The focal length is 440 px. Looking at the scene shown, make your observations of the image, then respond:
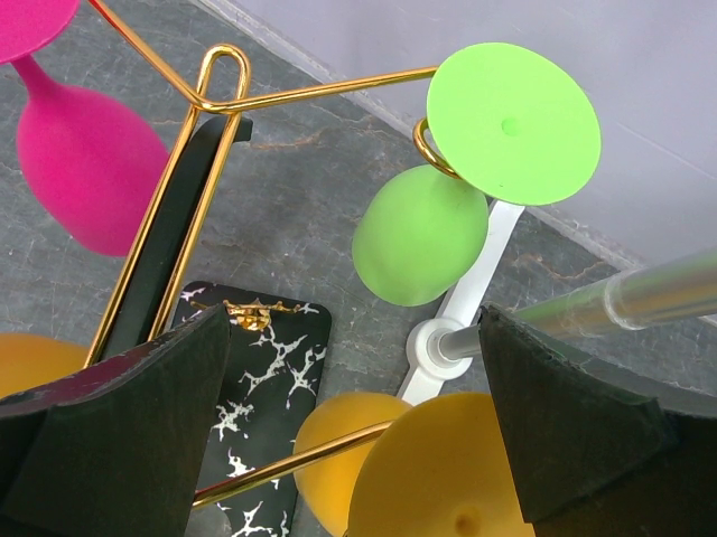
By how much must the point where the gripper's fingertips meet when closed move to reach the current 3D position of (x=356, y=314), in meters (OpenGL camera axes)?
(0.000, -0.027, -0.278)

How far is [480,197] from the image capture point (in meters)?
0.243

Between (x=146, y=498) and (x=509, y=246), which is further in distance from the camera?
(x=509, y=246)

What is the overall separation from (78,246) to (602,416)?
0.462 m

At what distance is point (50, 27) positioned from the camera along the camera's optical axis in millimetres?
154

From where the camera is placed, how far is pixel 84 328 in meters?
0.395

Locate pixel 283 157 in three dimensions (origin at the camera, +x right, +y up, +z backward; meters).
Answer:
(-0.079, 0.121, -0.468)

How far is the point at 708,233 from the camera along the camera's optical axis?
38.3 cm

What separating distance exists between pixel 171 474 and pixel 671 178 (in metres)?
0.412

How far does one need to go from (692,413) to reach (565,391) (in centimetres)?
3.0

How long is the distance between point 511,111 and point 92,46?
0.504m

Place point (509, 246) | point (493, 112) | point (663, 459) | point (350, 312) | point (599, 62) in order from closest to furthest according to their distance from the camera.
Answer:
point (663, 459)
point (493, 112)
point (599, 62)
point (350, 312)
point (509, 246)

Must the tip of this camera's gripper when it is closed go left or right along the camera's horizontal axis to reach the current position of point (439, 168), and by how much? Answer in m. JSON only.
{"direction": "right", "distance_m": 0.035}

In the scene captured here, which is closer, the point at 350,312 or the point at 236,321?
the point at 236,321

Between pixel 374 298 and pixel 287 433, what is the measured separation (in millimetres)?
149

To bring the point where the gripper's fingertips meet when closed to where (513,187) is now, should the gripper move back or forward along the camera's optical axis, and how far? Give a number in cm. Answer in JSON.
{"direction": "forward", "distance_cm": 1.9}

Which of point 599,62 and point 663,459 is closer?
point 663,459

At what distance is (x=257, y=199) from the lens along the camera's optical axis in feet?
1.478

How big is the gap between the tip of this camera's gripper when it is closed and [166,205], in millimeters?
76

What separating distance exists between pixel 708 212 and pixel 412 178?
287 mm

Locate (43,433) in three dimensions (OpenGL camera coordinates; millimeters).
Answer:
(-45, -23, -62)

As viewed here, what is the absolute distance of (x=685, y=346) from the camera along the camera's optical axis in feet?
1.510

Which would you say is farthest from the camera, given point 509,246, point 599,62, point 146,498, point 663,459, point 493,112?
point 509,246

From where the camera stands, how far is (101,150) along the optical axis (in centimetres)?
22.6

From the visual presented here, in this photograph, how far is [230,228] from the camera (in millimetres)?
438

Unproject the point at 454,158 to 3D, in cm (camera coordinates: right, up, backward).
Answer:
(3.7, 4.3, -16.7)

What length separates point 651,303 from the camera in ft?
0.521
